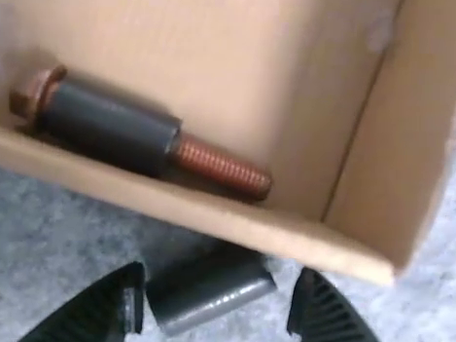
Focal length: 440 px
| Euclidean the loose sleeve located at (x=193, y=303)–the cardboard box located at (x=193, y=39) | 8 cm |
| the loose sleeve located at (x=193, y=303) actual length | 4 cm |
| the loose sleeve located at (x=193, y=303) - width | 2 cm |
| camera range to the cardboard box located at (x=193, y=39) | 13 cm |
